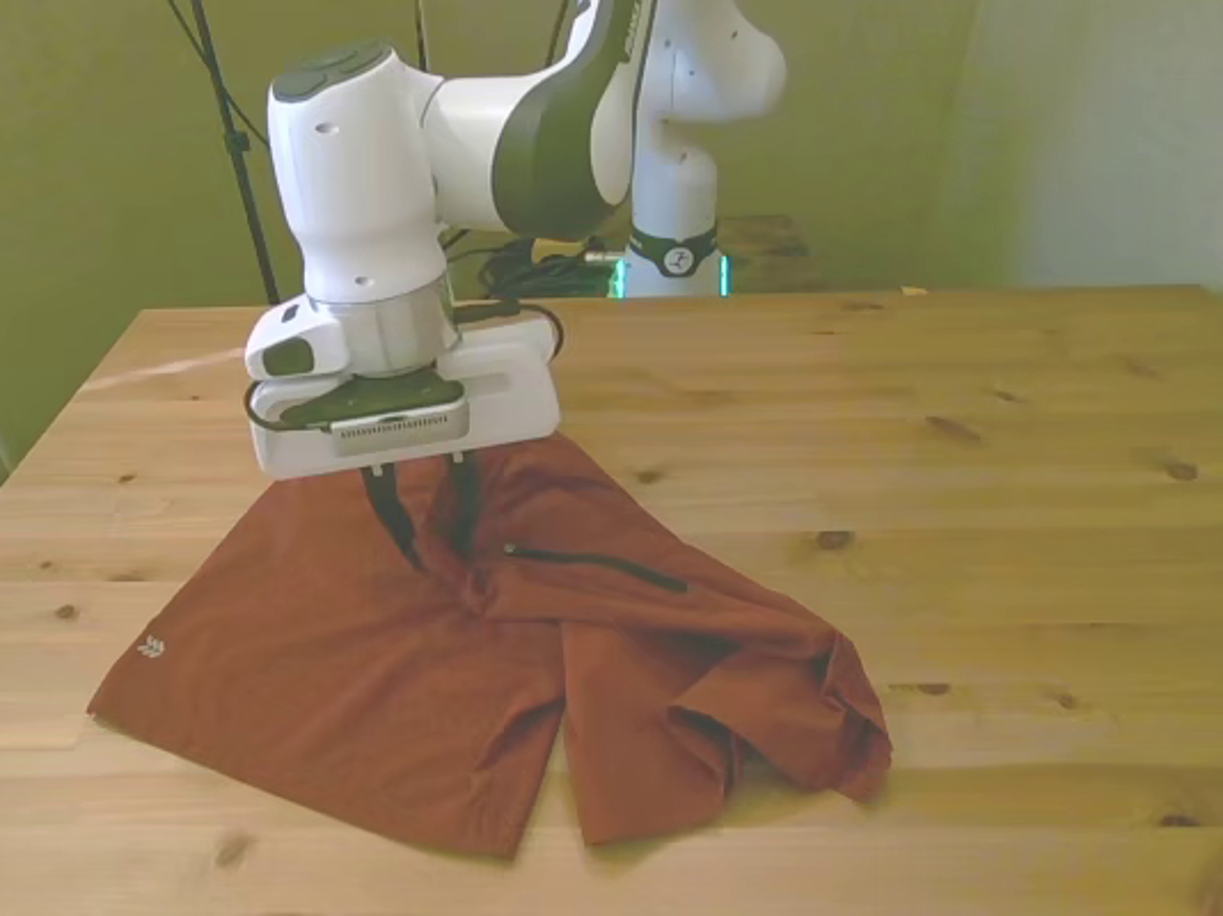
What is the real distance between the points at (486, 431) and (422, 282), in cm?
11.9
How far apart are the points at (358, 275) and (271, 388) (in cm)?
10.0
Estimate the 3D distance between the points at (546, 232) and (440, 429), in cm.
15.1
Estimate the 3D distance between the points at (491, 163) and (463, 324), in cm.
10.7
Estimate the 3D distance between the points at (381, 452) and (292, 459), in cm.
5.8
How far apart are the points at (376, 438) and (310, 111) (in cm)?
21.6
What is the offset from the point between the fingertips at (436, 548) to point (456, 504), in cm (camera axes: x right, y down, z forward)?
1.8, -3.6, -2.9
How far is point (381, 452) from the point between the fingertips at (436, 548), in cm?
10.2
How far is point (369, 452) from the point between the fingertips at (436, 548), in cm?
10.6
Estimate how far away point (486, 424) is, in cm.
59.2
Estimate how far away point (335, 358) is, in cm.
53.7
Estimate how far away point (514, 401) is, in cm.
58.6
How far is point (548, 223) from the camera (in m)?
0.526
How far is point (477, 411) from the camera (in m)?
0.587
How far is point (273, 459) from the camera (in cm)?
58.6
